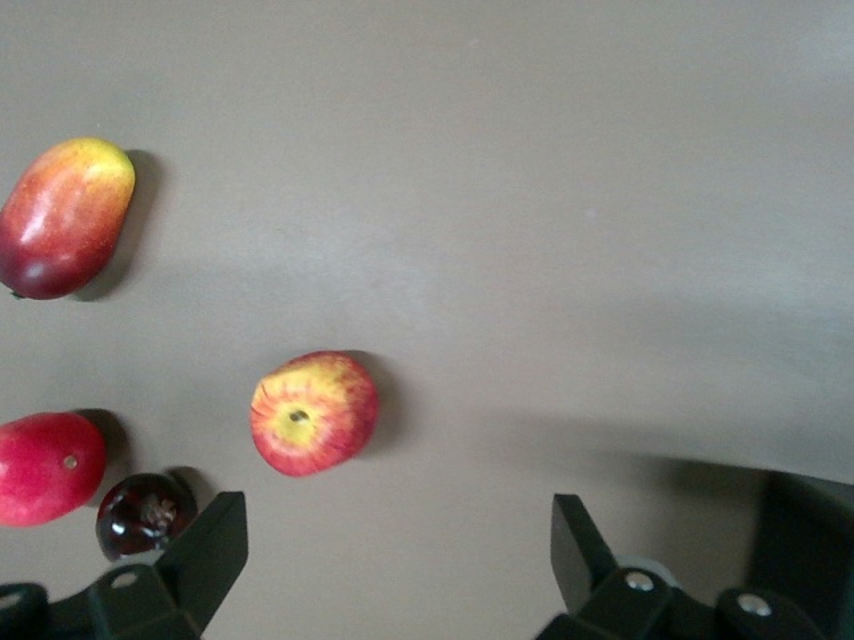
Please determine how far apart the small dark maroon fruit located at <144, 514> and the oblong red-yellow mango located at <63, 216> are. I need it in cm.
About 19.5cm.
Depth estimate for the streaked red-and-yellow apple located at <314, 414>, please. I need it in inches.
About 11.3in.
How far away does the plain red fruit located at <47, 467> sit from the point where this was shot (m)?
About 0.329m.
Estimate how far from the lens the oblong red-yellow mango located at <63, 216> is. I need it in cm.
About 32.4cm.
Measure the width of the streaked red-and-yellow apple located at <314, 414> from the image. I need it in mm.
About 76mm.
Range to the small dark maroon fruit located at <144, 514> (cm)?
About 32.6cm.
